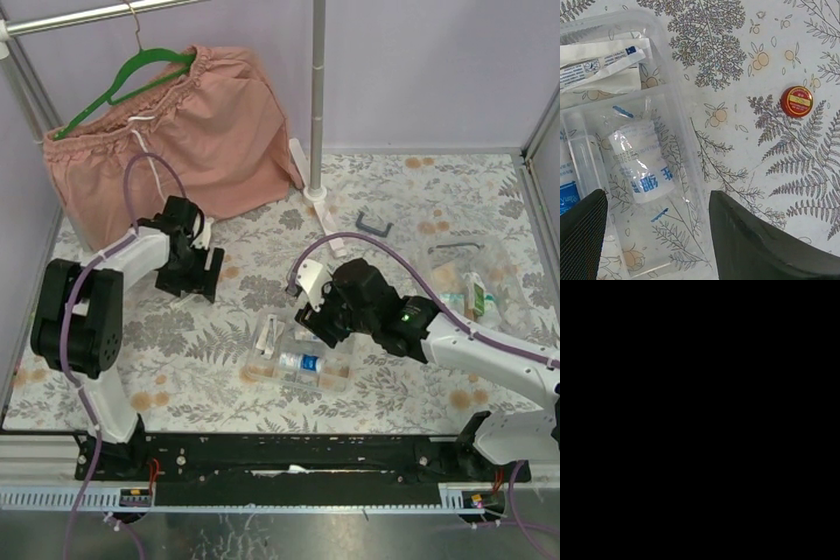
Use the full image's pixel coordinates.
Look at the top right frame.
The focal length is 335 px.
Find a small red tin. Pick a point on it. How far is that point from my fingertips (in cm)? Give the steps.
Where the fingertips would meet: at (657, 197), depth: about 14.9 cm
Small red tin: at (798, 101), depth: about 27.3 cm
Ahead = object depth - fingertip depth = 27.3 - 14.9 = 12.4 cm
Right of the fingertips: about 11.4 cm
Down from the fingertips: about -6.4 cm
Total distance = sqrt(ahead^2 + right^2 + down^2) = sqrt(12.4^2 + 11.4^2 + (-6.4)^2) = 18.0 cm
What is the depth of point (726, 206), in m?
0.120
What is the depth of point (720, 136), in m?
0.270
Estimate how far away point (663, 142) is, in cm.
26.2
